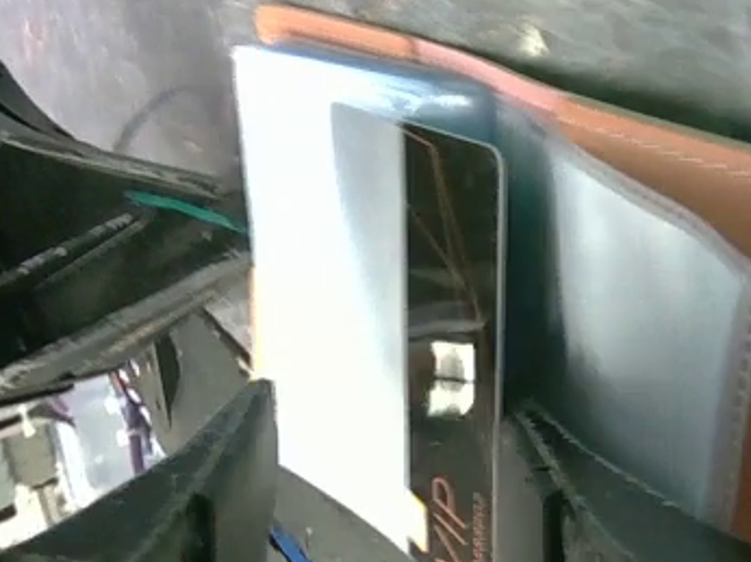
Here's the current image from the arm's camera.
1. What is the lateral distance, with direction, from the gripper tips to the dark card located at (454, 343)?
0.5 inches right
